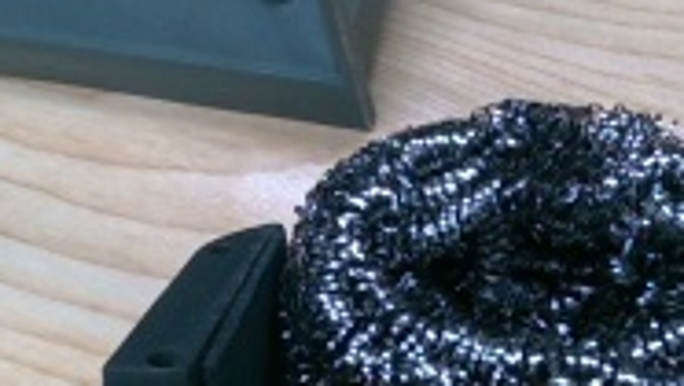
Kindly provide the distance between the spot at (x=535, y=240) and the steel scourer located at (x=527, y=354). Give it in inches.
0.8 inches
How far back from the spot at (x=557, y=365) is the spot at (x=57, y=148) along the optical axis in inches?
4.2 inches
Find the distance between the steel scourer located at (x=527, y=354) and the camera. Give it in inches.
2.6 inches
